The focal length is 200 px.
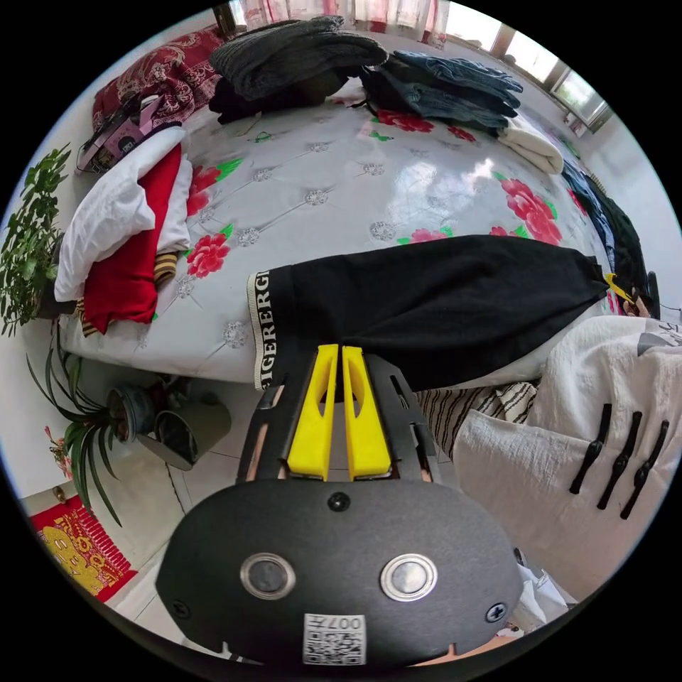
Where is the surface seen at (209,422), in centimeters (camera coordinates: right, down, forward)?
(-66.2, 37.6, 82.3)

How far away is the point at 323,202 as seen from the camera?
252mm

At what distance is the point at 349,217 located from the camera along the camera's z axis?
250 millimetres

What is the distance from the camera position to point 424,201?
255 millimetres

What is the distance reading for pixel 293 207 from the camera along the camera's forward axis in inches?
9.88

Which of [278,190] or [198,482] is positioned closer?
[278,190]

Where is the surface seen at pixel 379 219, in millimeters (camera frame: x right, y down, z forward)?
(52, -182, 251)

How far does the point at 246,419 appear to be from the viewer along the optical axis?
1.020 metres

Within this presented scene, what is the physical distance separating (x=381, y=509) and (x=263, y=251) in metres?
0.292

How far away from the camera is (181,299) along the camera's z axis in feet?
0.769

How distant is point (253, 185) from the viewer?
0.253m

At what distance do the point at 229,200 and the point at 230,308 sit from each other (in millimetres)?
203

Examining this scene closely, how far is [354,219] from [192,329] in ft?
0.904

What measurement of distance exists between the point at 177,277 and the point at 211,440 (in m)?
0.896

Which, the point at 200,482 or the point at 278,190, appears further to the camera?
the point at 200,482

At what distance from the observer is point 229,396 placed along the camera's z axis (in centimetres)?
102.6

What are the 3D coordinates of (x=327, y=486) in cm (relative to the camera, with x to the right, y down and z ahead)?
(-0.4, 4.1, 5.0)

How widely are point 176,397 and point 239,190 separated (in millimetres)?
1090

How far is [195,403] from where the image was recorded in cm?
84.1

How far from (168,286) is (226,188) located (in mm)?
200

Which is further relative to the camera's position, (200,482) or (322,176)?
(200,482)
